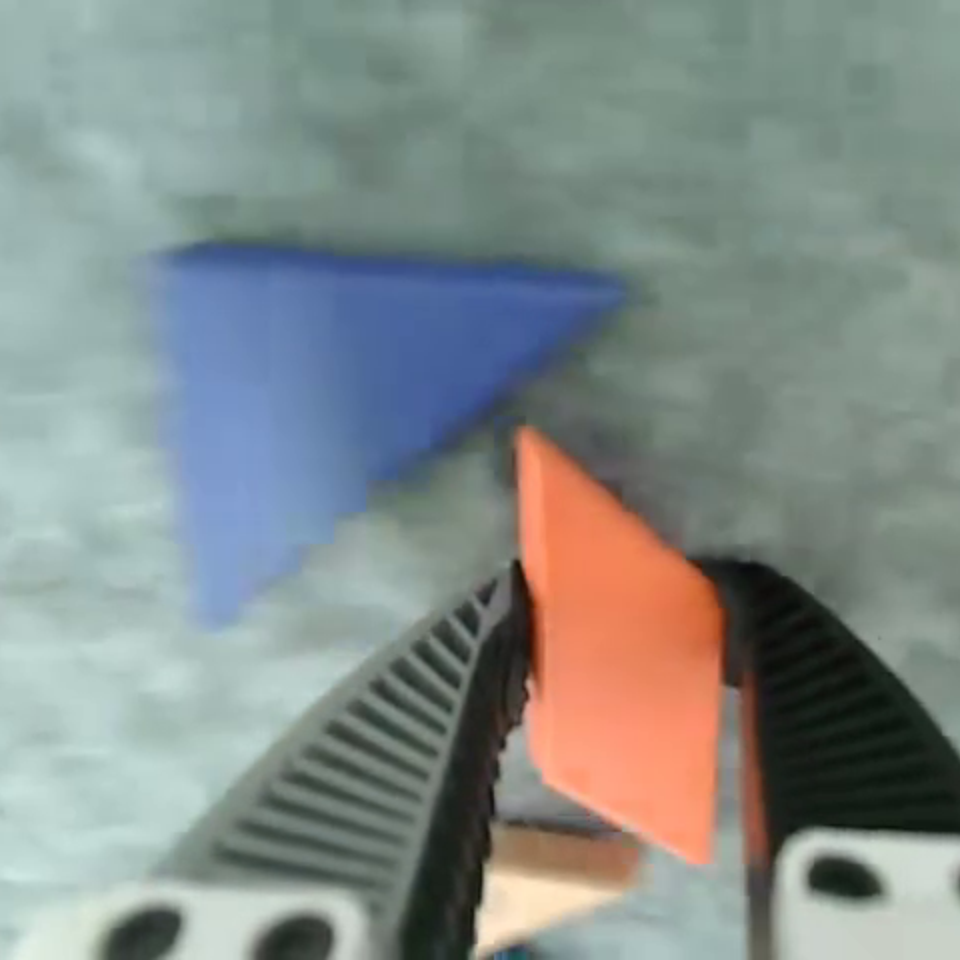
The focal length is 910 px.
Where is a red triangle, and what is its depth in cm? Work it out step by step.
Position in the image: (629, 621)
Edges: (535, 649), (721, 640)
Apparent size = √((721 − 535)² + (649 − 640)²) = 186 px
Physical size ≈ 2.4 cm
Depth = focal length × physical size / apparent size = 910 × 2.4 / 186 = 11.7 cm
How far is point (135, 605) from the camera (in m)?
0.12
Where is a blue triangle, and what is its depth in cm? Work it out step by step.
Position in the image: (327, 371)
Edges: (244, 246), (416, 459)
Apparent size = √((416 − 244)² + (459 − 246)²) = 274 px
Physical size ≈ 2.8 cm
Depth = focal length × physical size / apparent size = 910 × 2.8 / 274 = 9.3 cm
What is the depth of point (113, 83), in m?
0.09
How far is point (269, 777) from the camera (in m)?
0.09
